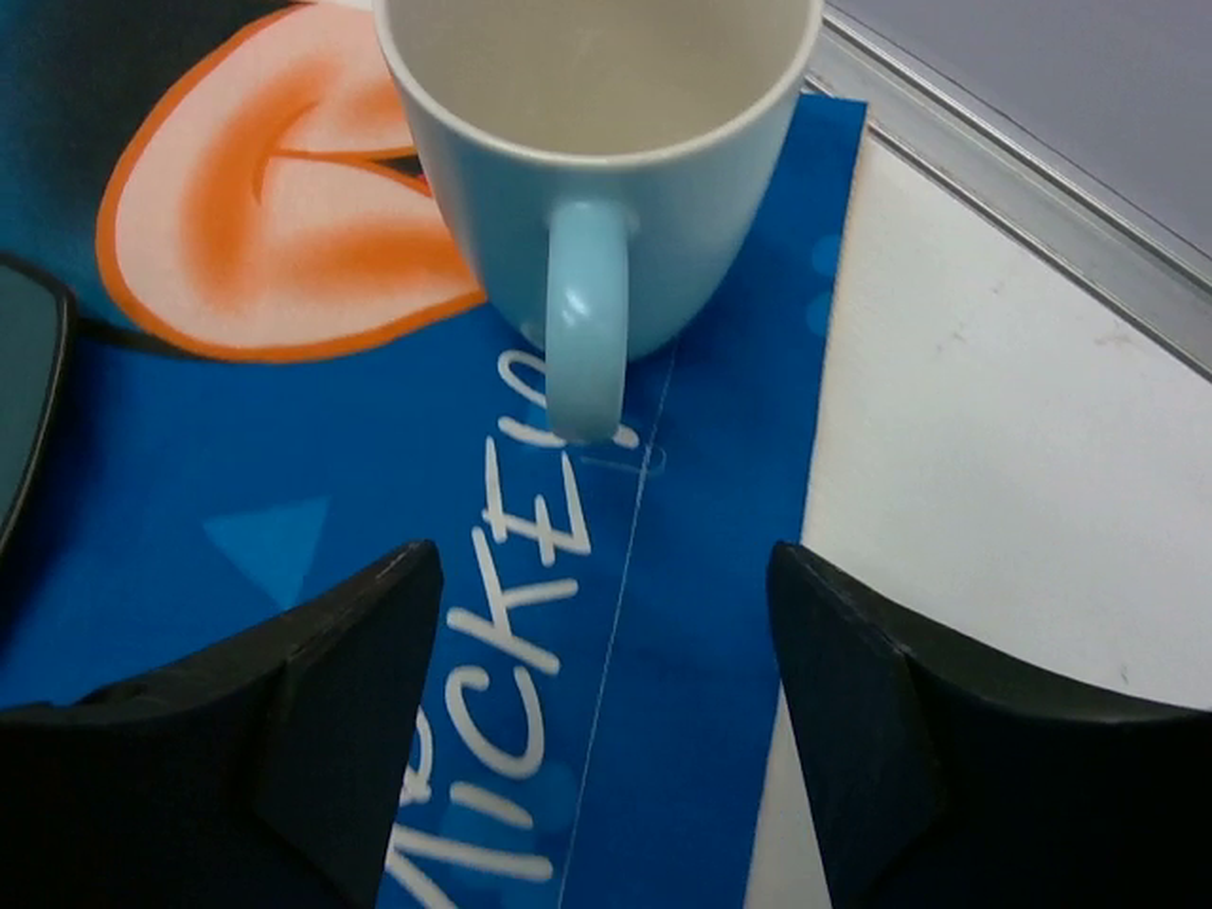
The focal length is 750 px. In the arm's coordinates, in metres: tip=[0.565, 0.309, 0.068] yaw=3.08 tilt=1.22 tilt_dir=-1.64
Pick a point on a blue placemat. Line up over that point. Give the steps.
Blue placemat: pixel (703, 625)
Where the gripper would land: (596, 600)
Gap right in the picture ≈ 0.028 m
Gap up in the picture ≈ -0.006 m
Picture right, in the arm's axes = (cos(yaw), sin(yaw)) = (cos(3.08), sin(3.08)) = (-0.998, 0.062)
Picture up, in the arm's axes = (-sin(yaw), cos(yaw)) = (-0.062, -0.998)
Move = gap right × picture right + gap up × picture up = 0.028 × (-0.998, 0.062) + (-0.006) × (-0.062, -0.998) = (-0.028, 0.008) m
Target = tip + move = (0.565, 0.309) + (-0.028, 0.008) = (0.537, 0.317) m
Length of the move = √((-0.028)² + 0.008²) = 0.029 m
Lined up before the move (within 0.02 m)? 0.029 ≥ 0.02, so no
